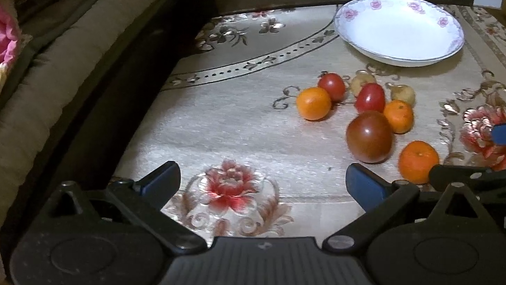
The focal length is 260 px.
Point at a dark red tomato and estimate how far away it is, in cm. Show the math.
Pixel: (332, 83)
Endpoints: (323, 75), (343, 96)
Size in pixels = √((343 − 323)² + (96 − 75)²) = 29 px
Real size ≈ 3.0 cm
Distance from the camera = focal length × real size ÷ size in pixels = 260 × 3.0 ÷ 29 = 26.9 cm
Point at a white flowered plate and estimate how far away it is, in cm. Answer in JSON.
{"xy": [409, 31], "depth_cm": 32.3}
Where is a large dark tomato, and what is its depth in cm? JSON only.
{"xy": [369, 133], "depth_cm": 19.1}
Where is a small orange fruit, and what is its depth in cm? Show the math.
Pixel: (314, 100)
Endpoints: (297, 109), (330, 98)
Size in pixels = √((330 − 297)² + (109 − 98)²) = 35 px
Real size ≈ 3.4 cm
Distance from the camera = focal length × real size ÷ size in pixels = 260 × 3.4 ÷ 35 = 25.3 cm
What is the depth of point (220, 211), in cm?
19.8
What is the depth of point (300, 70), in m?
0.317
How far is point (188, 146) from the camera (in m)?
0.256
